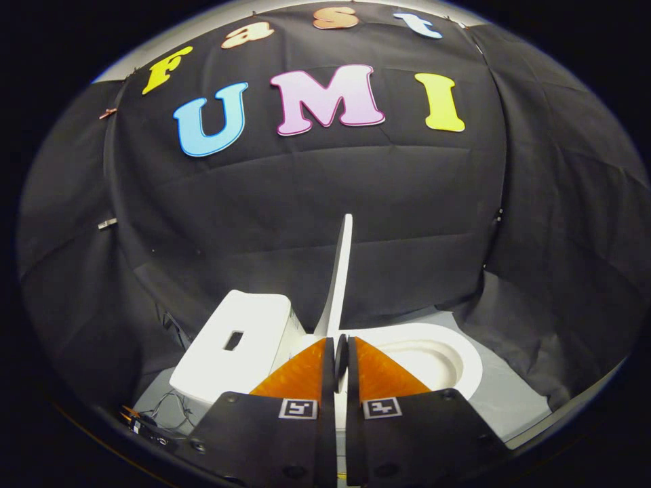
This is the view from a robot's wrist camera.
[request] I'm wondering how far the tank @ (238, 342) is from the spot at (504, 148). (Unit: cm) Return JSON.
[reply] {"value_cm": 123.2}
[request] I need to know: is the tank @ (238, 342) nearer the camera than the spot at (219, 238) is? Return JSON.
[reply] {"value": true}
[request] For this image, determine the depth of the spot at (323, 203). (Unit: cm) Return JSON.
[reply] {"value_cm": 79.2}
